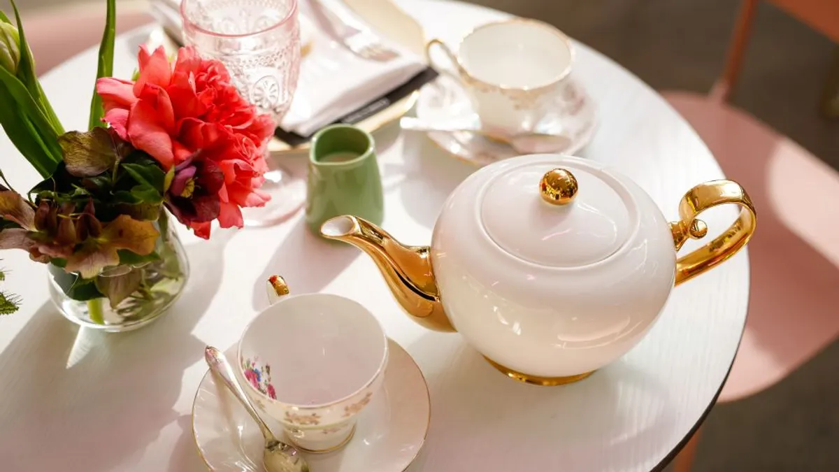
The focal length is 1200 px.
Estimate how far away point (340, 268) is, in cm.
82.7
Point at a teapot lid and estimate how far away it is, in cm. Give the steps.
Pixel: (556, 212)
Edge pixels: (477, 203), (635, 218)
Apparent size = sqrt((635 - 477)^2 + (218 - 203)^2) = 159 px
Physical size: about 9.1 cm
Depth = focal length * physical size / apparent size = 1200 * 9.1 / 159 = 68.7 cm
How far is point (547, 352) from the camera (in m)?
0.70
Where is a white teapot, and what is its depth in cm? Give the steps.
Pixel: (549, 262)
Edge pixels: (324, 235), (747, 242)
Apparent size = sqrt((747 - 324)^2 + (242 - 235)^2) = 423 px
Physical size: about 24.5 cm
Depth = focal length * physical size / apparent size = 1200 * 24.5 / 423 = 69.5 cm
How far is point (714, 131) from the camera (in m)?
1.18
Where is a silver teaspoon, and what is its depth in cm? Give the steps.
Pixel: (510, 140)
Edge pixels: (399, 122), (569, 145)
Apparent size = sqrt((569 - 399)^2 + (145 - 122)^2) = 172 px
Physical size: about 13.0 cm
Depth = focal length * physical size / apparent size = 1200 * 13.0 / 172 = 90.7 cm
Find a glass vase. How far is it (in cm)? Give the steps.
Pixel: (140, 275)
Edge pixels: (61, 312), (187, 262)
Apparent size = sqrt((187 - 61)^2 + (312 - 262)^2) = 136 px
Physical size: about 8.6 cm
Depth = focal length * physical size / apparent size = 1200 * 8.6 / 136 = 75.9 cm
